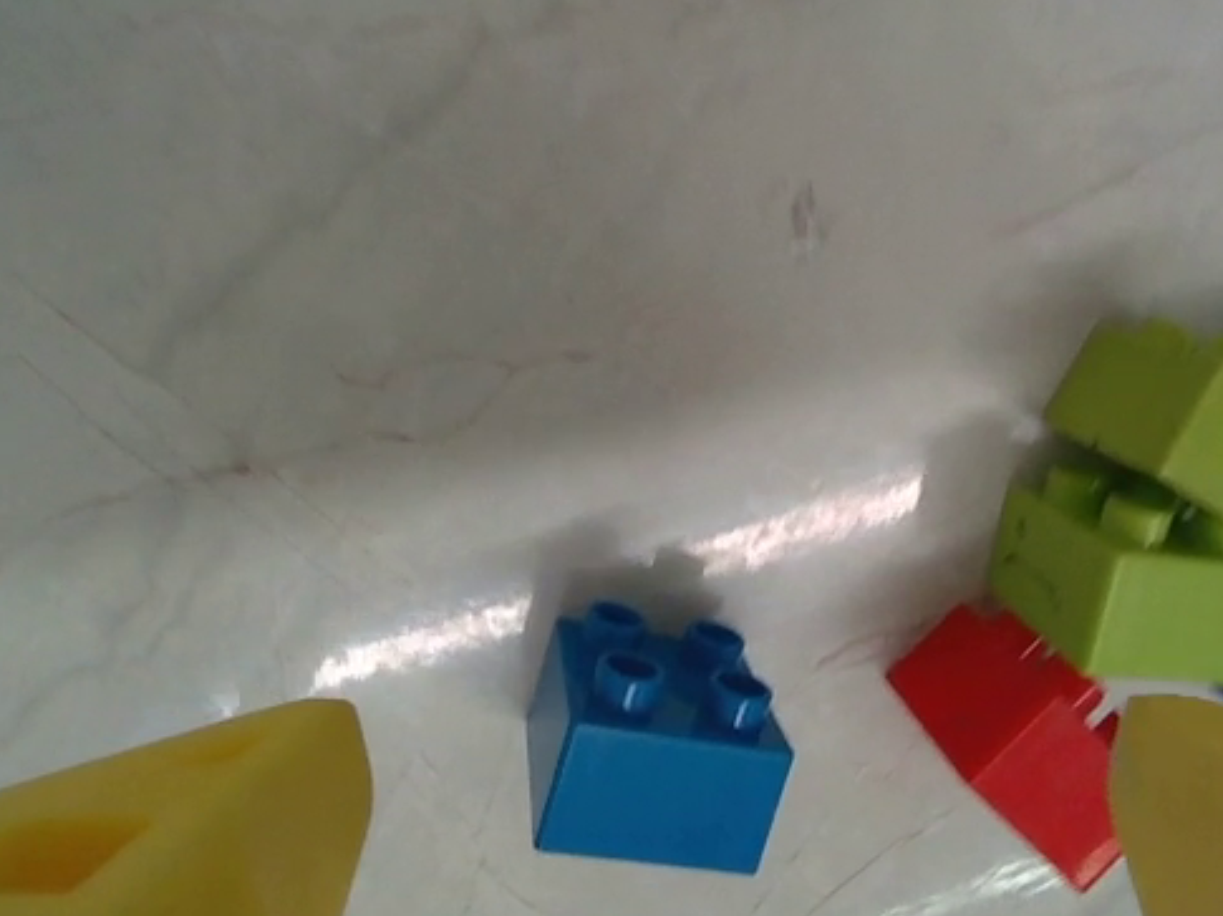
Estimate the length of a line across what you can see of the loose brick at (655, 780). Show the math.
Actual size ≈ 3.4 cm
Edges: (647, 862), (672, 631)
Apparent size = sqrt((672 - 647)^2 + (862 - 631)^2) = 232 px
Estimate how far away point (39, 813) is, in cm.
6.9
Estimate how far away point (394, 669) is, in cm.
15.1
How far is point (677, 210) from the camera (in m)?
0.146
